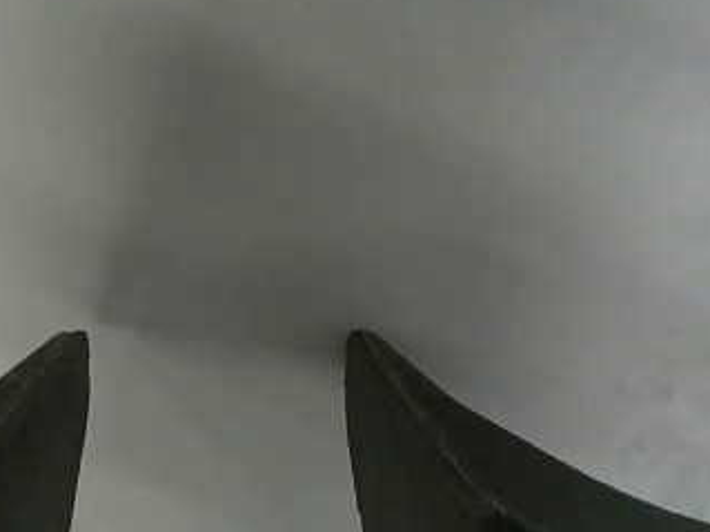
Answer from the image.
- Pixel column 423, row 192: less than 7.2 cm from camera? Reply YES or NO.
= NO.
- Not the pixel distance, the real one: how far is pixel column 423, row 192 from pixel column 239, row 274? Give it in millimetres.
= 35
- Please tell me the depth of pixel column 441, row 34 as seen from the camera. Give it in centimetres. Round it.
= 12
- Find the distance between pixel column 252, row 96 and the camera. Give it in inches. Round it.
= 5
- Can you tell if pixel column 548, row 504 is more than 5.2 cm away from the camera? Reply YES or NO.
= YES.
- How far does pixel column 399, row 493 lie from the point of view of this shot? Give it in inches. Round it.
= 4
